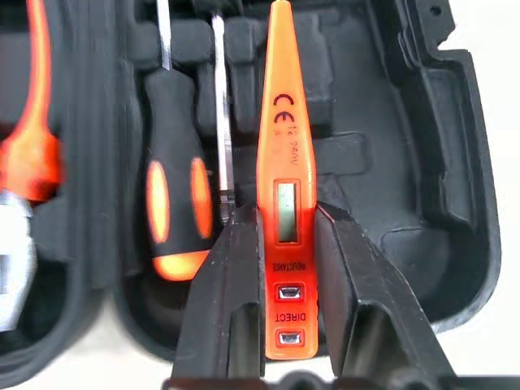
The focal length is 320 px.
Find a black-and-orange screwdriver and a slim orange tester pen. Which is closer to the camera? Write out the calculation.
Black-and-orange screwdriver: pixel (175, 219), depth ≈ 11.5 cm
Slim orange tester pen: pixel (283, 154), depth ≈ 9.0 cm
Comparison: 9.0 < 11.5
Answer: slim orange tester pen
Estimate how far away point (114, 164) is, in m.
0.118
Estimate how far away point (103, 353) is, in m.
0.132
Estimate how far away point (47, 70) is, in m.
0.126
